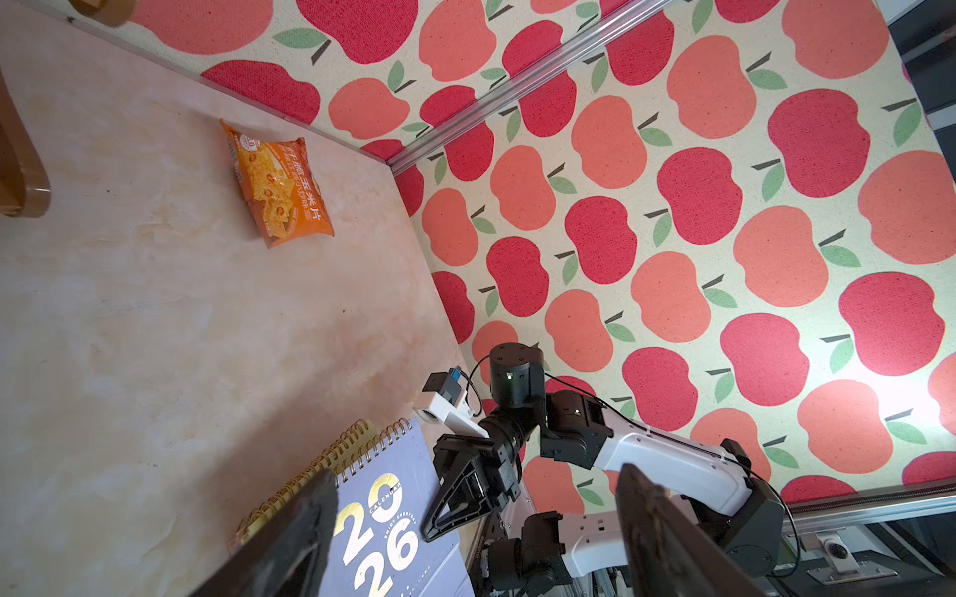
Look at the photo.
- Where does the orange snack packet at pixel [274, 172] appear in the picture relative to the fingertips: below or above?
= Above.
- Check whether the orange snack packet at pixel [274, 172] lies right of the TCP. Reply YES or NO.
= NO.
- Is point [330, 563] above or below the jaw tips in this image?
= Below.
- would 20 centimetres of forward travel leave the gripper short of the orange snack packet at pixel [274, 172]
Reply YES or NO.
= YES.
